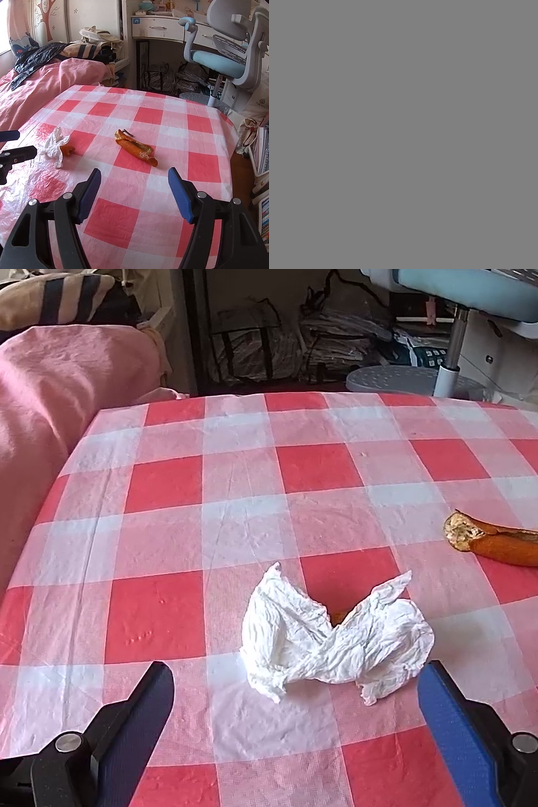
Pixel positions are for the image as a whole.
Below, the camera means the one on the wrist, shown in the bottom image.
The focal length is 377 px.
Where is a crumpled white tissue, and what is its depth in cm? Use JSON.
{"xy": [335, 638], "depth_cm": 16.5}
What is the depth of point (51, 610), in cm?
18.9
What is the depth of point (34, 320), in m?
0.371
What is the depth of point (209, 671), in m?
0.176
